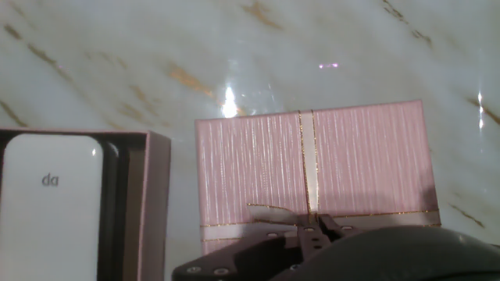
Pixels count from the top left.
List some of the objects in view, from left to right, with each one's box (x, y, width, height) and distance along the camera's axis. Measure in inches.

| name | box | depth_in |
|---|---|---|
| open pink box | [0, 128, 170, 153] | 10.3 |
| open pink box | [196, 101, 245, 153] | 6.7 |

